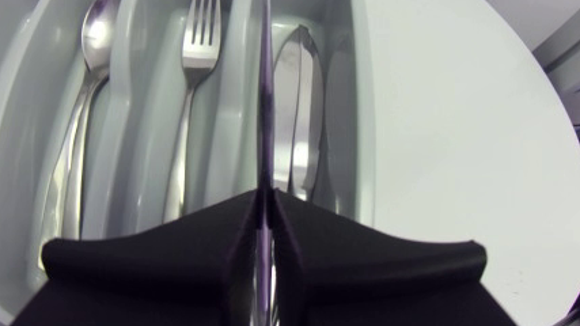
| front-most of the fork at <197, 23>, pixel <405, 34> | fork at <197, 23> |
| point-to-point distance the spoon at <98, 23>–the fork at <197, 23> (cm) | 6.9 |
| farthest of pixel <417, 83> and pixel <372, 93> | pixel <417, 83> |
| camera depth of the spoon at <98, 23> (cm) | 16.0 |
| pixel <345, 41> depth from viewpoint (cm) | 15.9 |
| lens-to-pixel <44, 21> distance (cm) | 12.7 |
